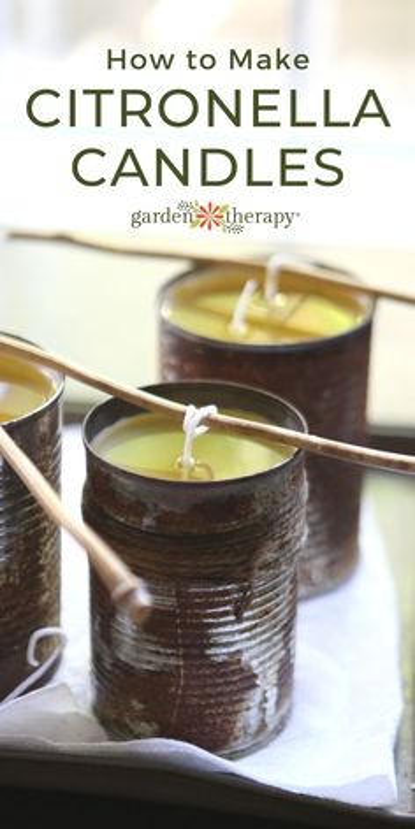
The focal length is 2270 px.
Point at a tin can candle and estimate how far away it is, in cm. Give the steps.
Pixel: (196, 569)
Edges: (192, 383), (206, 749)
Apparent span = sqrt((206 - 192)**2 + (749 - 383)**2) = 366 px
Physical span ~ 11.8 cm
Distance from the camera = focal length * physical span / apparent span = 2270 * 11.8 / 366 = 73.2 cm
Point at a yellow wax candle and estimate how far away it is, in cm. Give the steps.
Pixel: (261, 315)
Edges: (164, 304), (363, 318)
Apparent span = sqrt((363 - 164)**2 + (318 - 304)**2) = 199 px
Physical span ~ 7.5 cm
Distance from the camera = focal length * physical span / apparent span = 2270 * 7.5 / 199 = 85.6 cm
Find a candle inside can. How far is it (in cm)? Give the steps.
Pixel: (167, 446)
Edges: (94, 443), (289, 457)
Apparent span = sqrt((289 - 94)**2 + (457 - 443)**2) = 196 px
Physical span ~ 6.5 cm
Distance from the camera = focal length * physical span / apparent span = 2270 * 6.5 / 196 = 75.3 cm
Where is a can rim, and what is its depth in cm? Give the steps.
Pixel: (194, 483)
Edges: (83, 438), (306, 432)
Apparent span = sqrt((306 - 83)**2 + (438 - 432)**2) = 223 px
Physical span ~ 7.2 cm
Distance from the camera = focal length * physical span / apparent span = 2270 * 7.2 / 223 = 73.3 cm
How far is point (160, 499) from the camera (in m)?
0.71
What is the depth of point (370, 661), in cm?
80.8
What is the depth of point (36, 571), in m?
0.75
